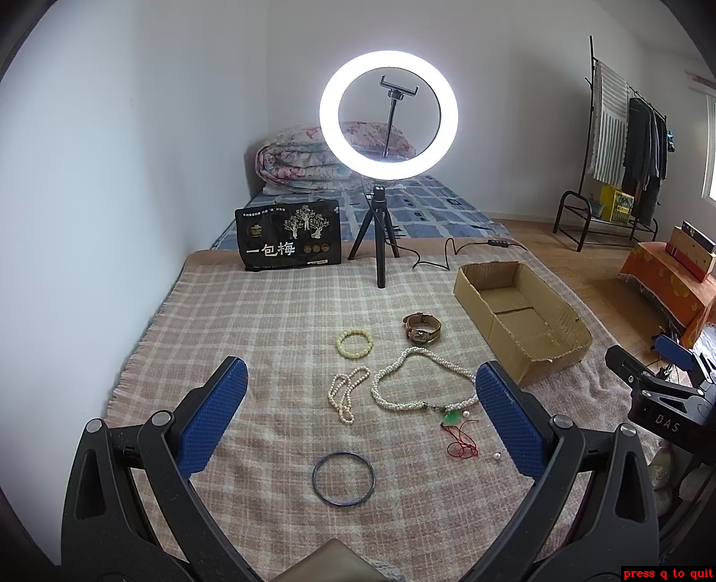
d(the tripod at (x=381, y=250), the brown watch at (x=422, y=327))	19.1 centimetres
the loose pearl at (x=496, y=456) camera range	25.6 centimetres
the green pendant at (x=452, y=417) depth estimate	31.2 centimetres
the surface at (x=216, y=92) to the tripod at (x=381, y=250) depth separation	11.2 centimetres
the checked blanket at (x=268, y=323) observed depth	46.4 centimetres
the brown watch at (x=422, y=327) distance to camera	46.0 centimetres
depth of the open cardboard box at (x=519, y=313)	47.6 centimetres
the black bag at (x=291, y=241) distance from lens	59.8 centimetres
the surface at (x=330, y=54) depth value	121.1 centimetres
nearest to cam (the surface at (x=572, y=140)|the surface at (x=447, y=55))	the surface at (x=447, y=55)
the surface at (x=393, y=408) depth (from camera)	32.8 centimetres
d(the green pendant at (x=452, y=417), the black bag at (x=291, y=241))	47.4 centimetres
